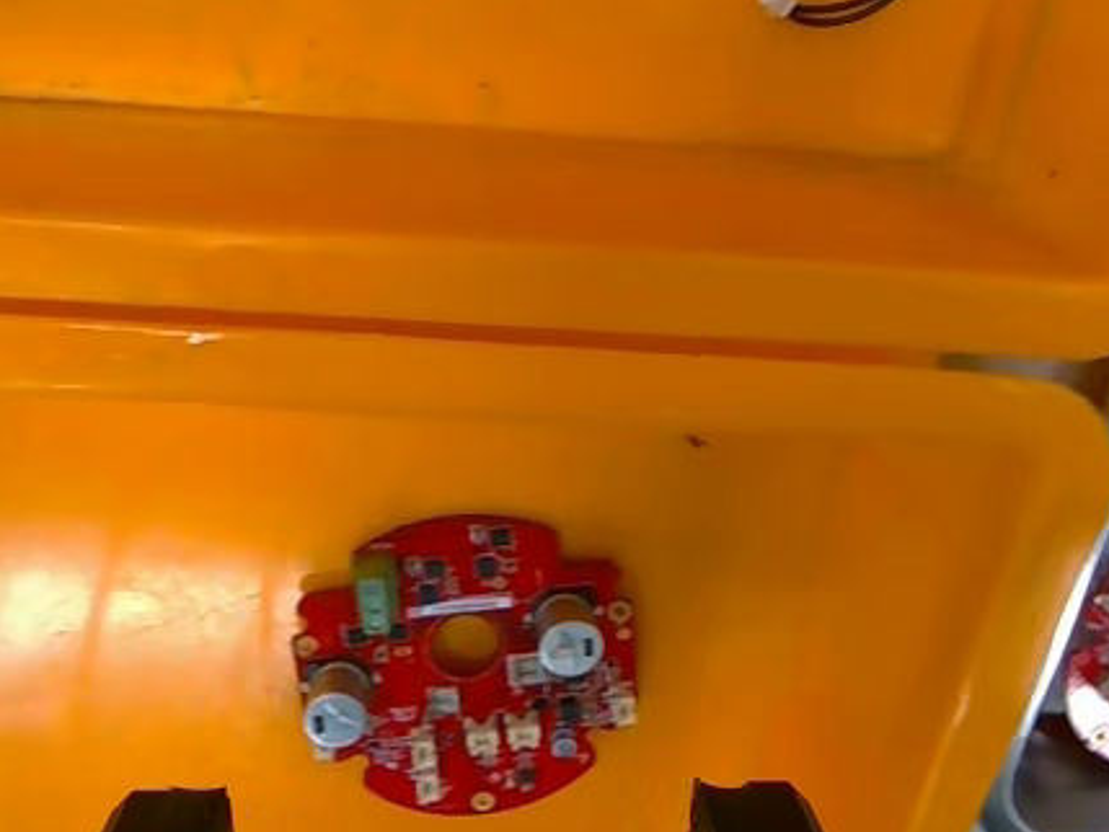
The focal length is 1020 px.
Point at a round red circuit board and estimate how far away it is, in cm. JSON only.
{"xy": [461, 665], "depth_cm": 27.8}
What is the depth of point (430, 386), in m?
0.178
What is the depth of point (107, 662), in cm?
27.9
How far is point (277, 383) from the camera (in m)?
0.176
